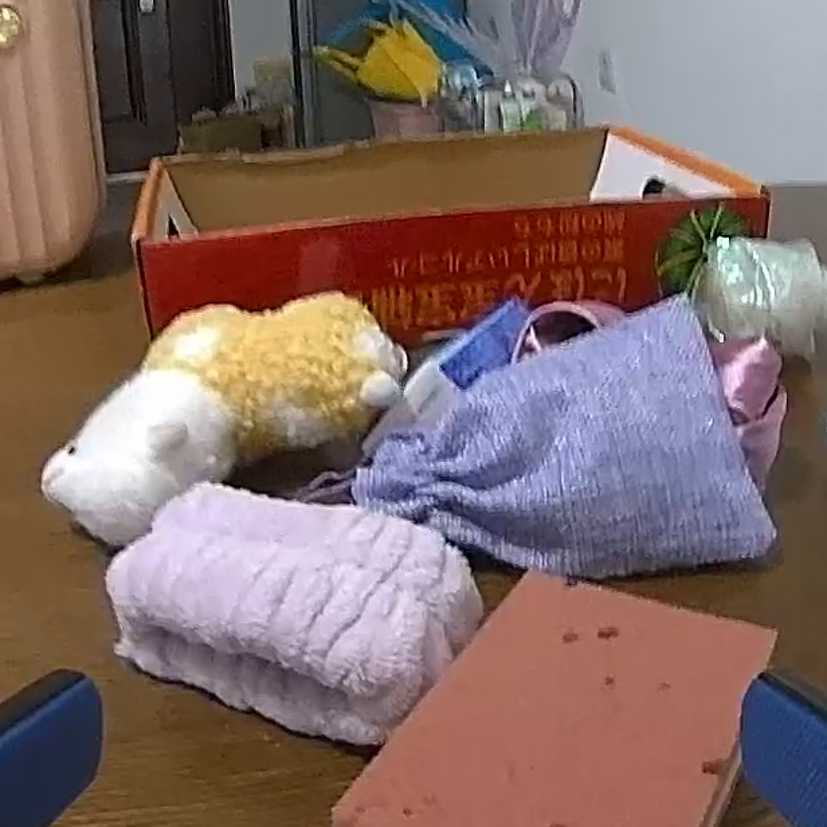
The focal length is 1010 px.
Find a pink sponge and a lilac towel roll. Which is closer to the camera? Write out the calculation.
Pink sponge: pixel (559, 751), depth ≈ 20.6 cm
Lilac towel roll: pixel (290, 610), depth ≈ 23.4 cm
Comparison: 20.6 < 23.4
Closer to the camera: pink sponge
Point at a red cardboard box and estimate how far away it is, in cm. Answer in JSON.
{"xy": [431, 254], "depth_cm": 47.7}
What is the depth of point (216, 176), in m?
0.656
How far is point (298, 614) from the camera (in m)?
0.233
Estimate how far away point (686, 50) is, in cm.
165.9
